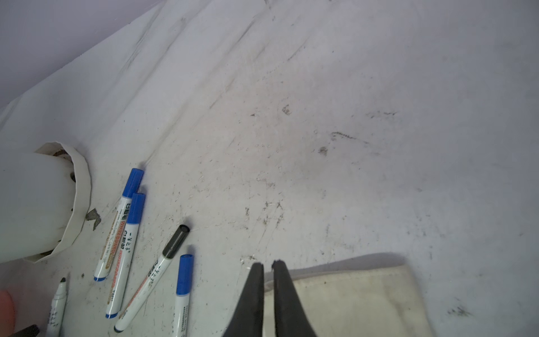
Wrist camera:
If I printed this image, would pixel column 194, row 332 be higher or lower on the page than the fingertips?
Pixel column 194, row 332 is lower in the image.
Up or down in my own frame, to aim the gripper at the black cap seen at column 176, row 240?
It's down.
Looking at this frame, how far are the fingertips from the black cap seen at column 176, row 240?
I'd put it at 14.9 centimetres.
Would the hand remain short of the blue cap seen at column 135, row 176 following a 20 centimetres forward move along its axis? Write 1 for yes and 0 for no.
0
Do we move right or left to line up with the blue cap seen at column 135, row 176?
Left, as far as I can tell.
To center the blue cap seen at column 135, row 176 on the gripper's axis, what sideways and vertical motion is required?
You'd move 16.2 centimetres to the left and 3.4 centimetres down.
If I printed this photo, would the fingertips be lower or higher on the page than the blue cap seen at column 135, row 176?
The fingertips are lower in the photo.
